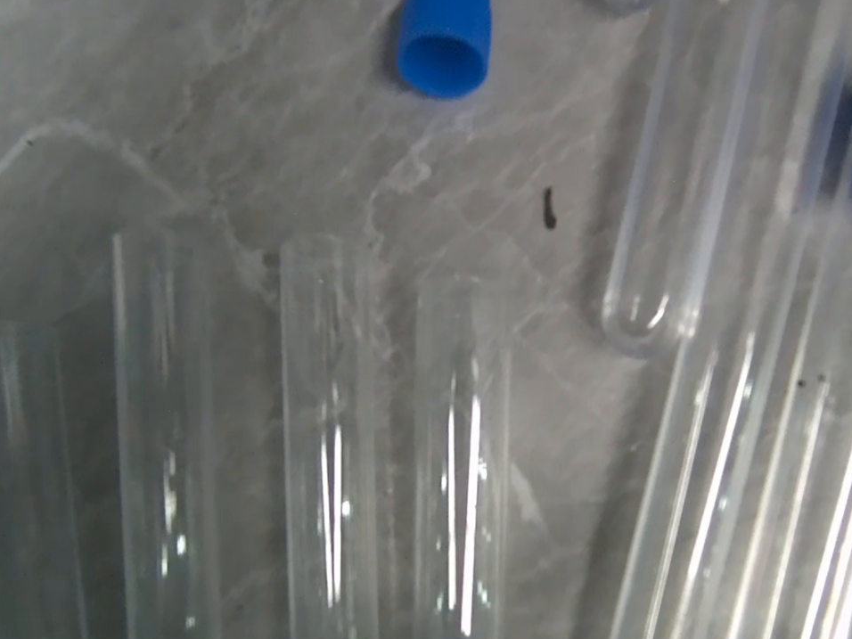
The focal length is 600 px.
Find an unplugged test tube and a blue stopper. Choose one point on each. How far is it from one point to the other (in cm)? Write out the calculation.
Unplugged test tube: pixel (329, 310), depth ≈ 11.0 cm
Blue stopper: pixel (447, 6), depth ≈ 9.7 cm
Gap in the image plane ≈ 4.9 cm
Depth gap = 11.0 - 9.7 = 1.3 cm
Straight-line distance = √(gap in the image plane² + depth gap²) = √(4.9² + 1.3²) = 5.1 cm
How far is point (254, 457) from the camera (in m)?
0.110
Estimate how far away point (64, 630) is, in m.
0.112
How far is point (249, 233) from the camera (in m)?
0.112
